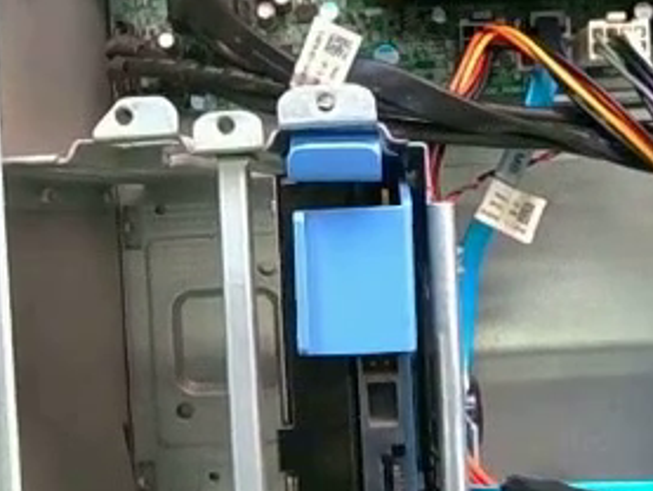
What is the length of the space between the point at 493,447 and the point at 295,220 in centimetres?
18.5

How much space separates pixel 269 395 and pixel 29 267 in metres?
0.093

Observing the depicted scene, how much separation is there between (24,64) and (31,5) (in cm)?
1.8

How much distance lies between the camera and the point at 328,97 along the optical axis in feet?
0.544

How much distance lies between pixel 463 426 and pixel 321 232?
48 millimetres

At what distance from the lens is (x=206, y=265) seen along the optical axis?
0.324 metres

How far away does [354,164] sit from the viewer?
162mm

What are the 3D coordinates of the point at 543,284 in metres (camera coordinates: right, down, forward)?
(0.075, 0.013, 0.321)

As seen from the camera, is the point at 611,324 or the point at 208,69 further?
the point at 611,324

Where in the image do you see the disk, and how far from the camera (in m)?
[357, 258], 0.166 m

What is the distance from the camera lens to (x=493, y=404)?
12.74 inches

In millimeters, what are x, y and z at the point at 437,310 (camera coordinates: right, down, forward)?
(21, 12, 177)

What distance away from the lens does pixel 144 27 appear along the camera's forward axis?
306mm

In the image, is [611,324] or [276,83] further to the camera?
[611,324]

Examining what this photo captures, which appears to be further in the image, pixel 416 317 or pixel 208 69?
pixel 208 69

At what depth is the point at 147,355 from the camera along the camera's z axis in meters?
0.325

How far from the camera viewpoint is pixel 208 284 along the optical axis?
0.324 m

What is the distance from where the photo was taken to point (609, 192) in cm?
31.8
